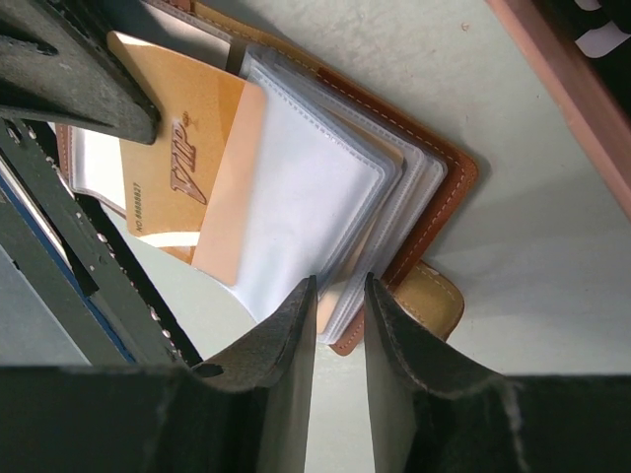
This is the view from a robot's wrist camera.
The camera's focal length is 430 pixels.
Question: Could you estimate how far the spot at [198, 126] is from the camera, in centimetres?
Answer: Around 14.2 cm.

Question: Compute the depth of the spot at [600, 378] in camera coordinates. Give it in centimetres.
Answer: I'd estimate 3.2 cm.

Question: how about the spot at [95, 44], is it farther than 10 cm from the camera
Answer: Yes

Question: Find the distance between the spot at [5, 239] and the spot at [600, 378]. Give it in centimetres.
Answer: Around 35.8 cm.

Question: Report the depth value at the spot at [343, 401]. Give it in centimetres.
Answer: That's 20.7 cm.

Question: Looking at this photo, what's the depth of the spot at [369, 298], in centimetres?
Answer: Looks like 12.4 cm.

